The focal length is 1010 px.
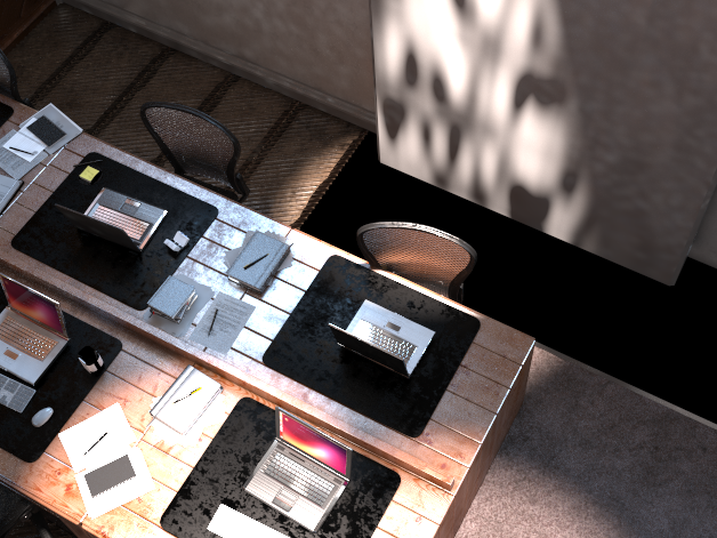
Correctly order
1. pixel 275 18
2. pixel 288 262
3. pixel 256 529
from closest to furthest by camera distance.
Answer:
pixel 256 529 → pixel 288 262 → pixel 275 18

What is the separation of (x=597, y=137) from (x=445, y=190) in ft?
4.23

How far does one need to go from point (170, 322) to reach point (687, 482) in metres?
2.74

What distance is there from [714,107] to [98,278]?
305 centimetres

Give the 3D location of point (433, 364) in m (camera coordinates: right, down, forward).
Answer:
(0.35, 0.45, 4.77)

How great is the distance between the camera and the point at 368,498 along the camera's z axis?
4.46m

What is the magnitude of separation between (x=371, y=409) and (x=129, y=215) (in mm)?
1660

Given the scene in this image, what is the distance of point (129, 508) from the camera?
14.8 feet

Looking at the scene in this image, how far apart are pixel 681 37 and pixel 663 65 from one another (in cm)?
20

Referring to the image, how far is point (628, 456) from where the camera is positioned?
5.25m

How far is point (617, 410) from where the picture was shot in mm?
5386

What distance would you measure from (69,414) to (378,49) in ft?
7.80

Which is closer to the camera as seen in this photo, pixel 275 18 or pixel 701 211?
pixel 701 211

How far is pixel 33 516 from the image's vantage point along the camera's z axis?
17.0ft

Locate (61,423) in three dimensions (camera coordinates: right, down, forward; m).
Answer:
(-1.35, 0.70, 4.73)

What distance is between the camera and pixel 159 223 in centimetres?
525

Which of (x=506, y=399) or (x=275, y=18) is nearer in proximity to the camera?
(x=506, y=399)

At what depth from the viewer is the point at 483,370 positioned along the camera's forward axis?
4749mm

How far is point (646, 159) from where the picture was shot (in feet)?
16.0

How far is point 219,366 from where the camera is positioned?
4.74 m

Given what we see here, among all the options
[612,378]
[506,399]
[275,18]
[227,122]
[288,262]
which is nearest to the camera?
[506,399]

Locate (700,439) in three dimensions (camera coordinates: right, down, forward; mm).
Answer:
(1800, 896, 5275)

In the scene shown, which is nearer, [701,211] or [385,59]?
[701,211]
